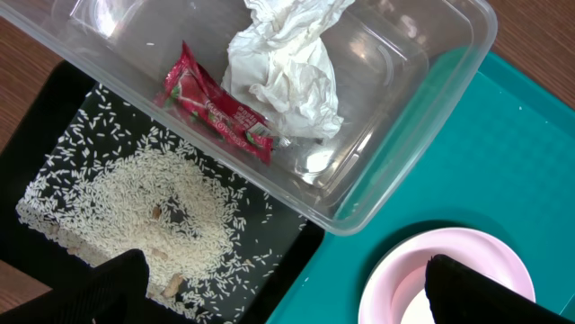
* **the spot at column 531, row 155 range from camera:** 31.0 cm
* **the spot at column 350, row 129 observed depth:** 29.3 cm
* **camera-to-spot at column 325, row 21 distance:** 23.1 cm
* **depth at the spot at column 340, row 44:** 28.4 cm
